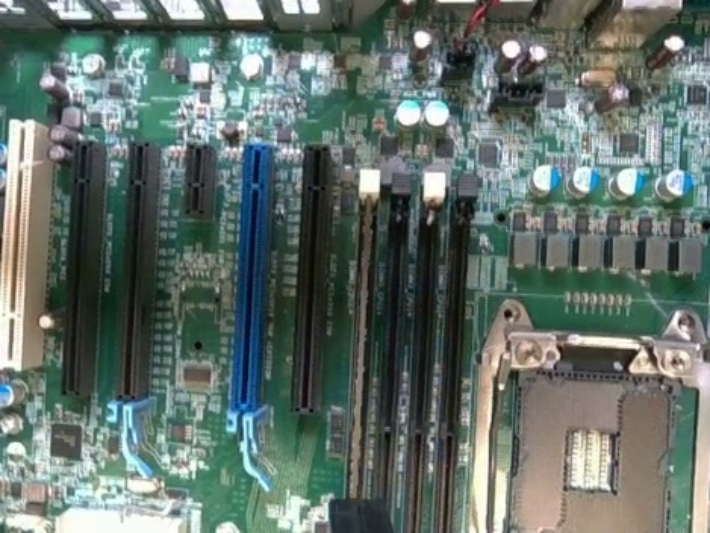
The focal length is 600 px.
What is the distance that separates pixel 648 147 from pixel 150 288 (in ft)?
0.58

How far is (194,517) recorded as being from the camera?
20.4cm

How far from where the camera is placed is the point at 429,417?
0.663 feet

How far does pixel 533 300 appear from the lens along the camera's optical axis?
20.5cm

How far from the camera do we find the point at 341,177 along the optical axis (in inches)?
8.23

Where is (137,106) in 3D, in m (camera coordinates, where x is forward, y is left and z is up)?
(0.213, 0.079, 0.058)

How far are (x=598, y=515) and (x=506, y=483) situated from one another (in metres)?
0.03

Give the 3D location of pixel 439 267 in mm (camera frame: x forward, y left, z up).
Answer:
(206, -28, 0)

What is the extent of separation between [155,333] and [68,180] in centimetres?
6.4

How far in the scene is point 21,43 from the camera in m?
0.21

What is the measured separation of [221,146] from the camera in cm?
21.1

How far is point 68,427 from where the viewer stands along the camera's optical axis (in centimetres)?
20.6

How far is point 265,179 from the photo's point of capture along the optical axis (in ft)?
0.66

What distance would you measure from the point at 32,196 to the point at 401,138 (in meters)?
0.13

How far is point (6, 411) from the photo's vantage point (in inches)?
8.14

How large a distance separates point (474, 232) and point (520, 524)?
0.326 feet

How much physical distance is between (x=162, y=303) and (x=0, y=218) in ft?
0.22

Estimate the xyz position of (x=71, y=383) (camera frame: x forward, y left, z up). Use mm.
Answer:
(198, 98, -41)
